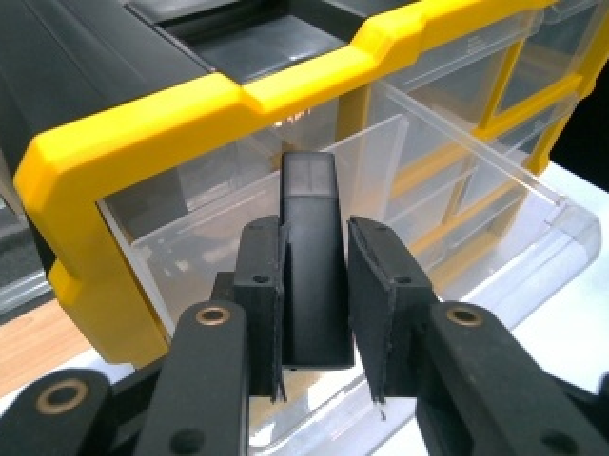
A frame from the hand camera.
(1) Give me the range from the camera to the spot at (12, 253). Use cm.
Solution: 123.9 cm
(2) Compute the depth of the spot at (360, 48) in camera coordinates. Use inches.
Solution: 6.3 in
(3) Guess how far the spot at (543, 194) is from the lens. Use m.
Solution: 0.132 m
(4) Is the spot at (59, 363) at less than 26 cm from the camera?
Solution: no
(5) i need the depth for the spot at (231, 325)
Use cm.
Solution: 6.8 cm
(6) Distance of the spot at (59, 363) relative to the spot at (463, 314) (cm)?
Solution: 44.7 cm
